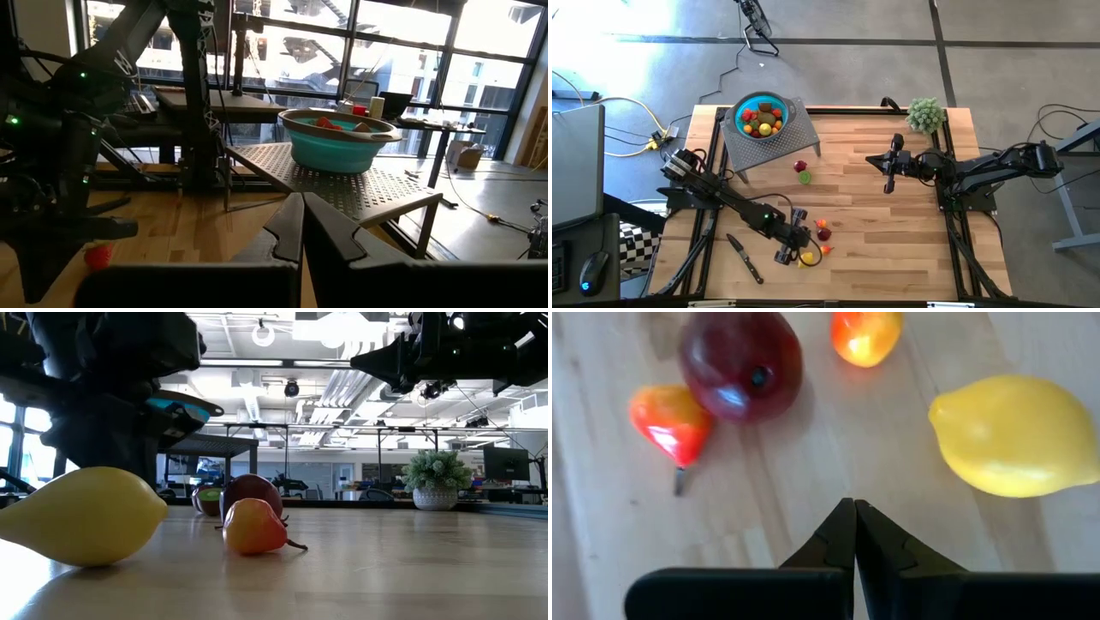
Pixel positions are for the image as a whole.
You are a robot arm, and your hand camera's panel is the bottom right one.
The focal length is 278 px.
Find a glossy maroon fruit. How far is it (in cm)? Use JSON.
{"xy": [741, 363], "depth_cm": 9.3}
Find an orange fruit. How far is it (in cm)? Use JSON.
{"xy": [866, 335], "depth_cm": 11.0}
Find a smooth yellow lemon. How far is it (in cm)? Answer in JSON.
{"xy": [1019, 433], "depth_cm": 8.7}
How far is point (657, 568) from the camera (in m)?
0.127
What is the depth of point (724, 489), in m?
0.130
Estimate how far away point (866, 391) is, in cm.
13.2
